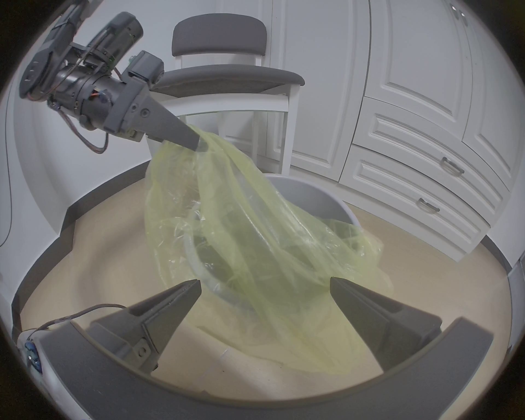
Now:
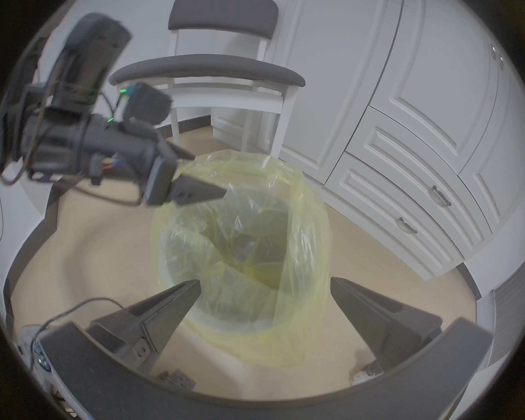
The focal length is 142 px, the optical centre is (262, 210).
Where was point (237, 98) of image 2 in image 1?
[247, 101]
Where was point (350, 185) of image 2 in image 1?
[364, 177]
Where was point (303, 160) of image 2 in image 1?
[314, 161]
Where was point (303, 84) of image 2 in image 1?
[302, 83]
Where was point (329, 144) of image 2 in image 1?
[336, 141]
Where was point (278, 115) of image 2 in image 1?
[285, 114]
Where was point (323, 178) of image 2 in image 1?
[336, 175]
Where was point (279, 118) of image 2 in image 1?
[287, 118]
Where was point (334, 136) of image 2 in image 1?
[339, 131]
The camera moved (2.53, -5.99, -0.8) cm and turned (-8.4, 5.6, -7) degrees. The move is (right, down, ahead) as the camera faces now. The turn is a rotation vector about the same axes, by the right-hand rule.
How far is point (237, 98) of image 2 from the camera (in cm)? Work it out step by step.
In image 1: (247, 101)
Lens distortion: too large to triangulate
Estimated depth ≈ 22.9 cm
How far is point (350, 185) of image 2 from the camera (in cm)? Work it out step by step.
In image 1: (364, 177)
Lens distortion: too large to triangulate
Estimated depth ≈ 51.8 cm
